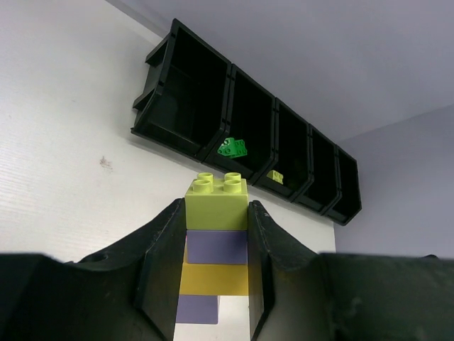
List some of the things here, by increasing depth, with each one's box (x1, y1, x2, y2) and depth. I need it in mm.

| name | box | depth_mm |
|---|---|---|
| black storage bin | [131, 19, 231, 161] | 478 |
| black storage bin | [204, 65, 275, 184] | 571 |
| black storage bin | [255, 99, 314, 199] | 615 |
| black storage bin | [292, 125, 341, 215] | 656 |
| black storage bin | [324, 147, 362, 225] | 722 |

